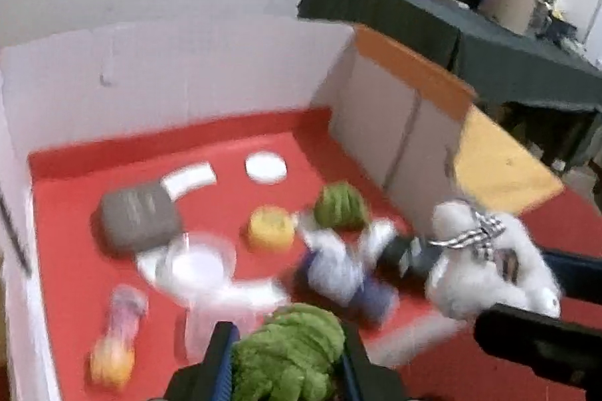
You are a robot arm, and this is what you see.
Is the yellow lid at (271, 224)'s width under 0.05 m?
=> Yes
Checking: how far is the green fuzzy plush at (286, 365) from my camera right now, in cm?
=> 10.0 cm
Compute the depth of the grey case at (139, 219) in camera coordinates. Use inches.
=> 9.2 in
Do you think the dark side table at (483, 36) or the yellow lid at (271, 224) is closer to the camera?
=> The yellow lid
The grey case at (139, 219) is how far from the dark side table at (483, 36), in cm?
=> 94.6 cm
